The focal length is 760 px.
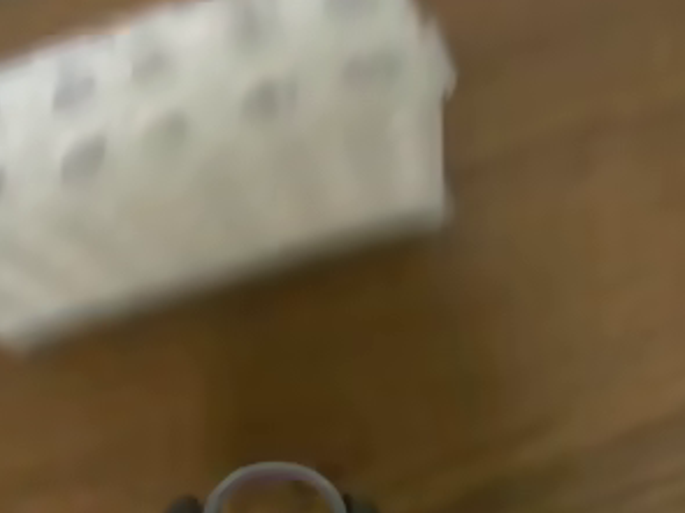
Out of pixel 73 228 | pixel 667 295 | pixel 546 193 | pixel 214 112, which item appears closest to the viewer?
pixel 214 112

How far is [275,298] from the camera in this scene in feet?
0.97

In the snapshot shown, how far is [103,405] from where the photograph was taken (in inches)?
11.43

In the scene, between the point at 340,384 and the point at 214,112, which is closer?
the point at 214,112

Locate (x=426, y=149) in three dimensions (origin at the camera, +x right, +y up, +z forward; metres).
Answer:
(0.027, 0.035, 0.259)

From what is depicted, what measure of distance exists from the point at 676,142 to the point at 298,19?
0.16 meters

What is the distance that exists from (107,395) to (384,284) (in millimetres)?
117

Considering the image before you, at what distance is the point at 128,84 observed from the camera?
0.23 metres

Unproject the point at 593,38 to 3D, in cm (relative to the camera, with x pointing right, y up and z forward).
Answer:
(9.9, 8.6, 31.9)

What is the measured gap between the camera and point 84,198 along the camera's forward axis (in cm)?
23.1

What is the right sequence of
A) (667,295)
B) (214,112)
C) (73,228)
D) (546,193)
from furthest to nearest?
(546,193) → (667,295) → (73,228) → (214,112)

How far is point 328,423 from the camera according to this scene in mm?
276

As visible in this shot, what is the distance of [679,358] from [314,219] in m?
0.13

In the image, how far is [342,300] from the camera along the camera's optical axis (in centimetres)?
29.2

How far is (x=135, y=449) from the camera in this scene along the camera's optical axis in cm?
28.2

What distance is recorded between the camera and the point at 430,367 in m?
0.28

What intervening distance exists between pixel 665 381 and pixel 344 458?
112mm

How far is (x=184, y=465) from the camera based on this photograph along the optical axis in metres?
0.28

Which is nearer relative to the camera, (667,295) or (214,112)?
(214,112)

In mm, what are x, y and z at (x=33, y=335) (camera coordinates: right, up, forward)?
(-129, -33, 305)

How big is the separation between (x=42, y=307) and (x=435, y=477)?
16.4cm

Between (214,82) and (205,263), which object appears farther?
(205,263)

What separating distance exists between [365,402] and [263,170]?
0.09 metres
